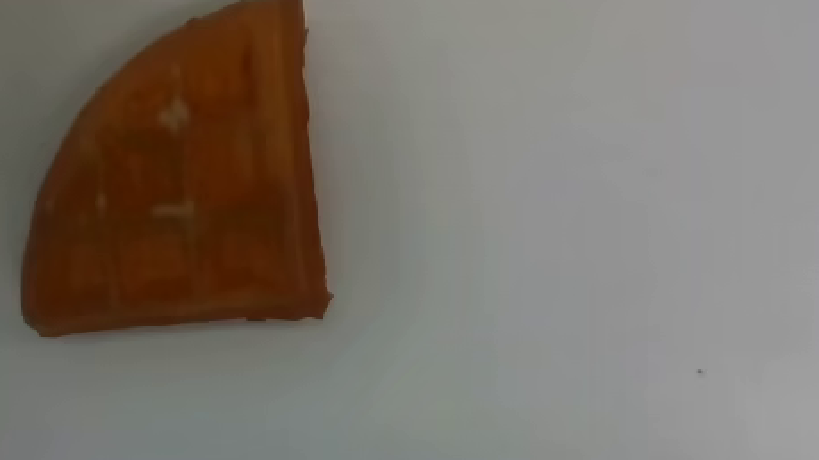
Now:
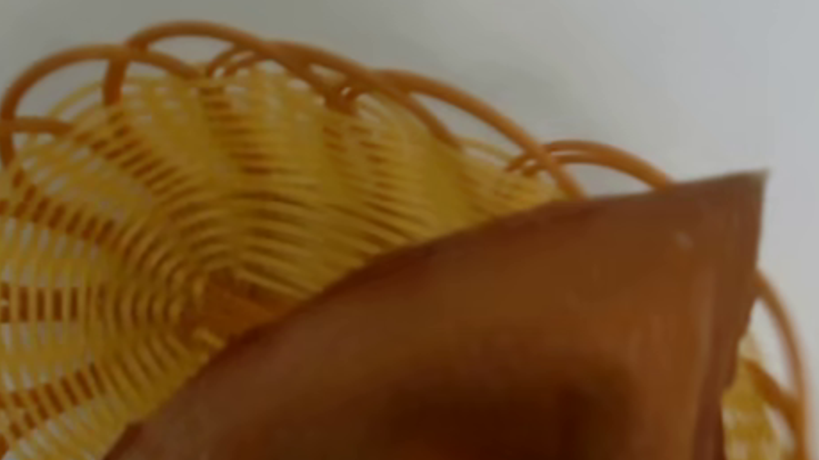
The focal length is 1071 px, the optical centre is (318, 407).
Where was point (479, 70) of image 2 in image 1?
out of view
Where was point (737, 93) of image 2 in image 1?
out of view
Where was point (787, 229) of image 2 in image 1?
out of view
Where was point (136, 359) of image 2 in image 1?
out of view
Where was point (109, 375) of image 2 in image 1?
out of view
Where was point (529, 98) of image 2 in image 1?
out of view
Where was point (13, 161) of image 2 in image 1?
out of view
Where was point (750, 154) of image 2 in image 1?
out of view
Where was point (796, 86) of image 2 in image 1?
out of view
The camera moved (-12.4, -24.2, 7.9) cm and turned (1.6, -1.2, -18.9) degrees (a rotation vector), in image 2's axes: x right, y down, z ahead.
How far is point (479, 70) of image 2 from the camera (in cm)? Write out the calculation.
Same point in image 1: out of view, so can't triangulate
Estimated depth ≈ 24.9 cm
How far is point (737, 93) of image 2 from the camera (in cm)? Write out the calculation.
Same point in image 1: out of view, so can't triangulate
Estimated depth ≈ 23.7 cm
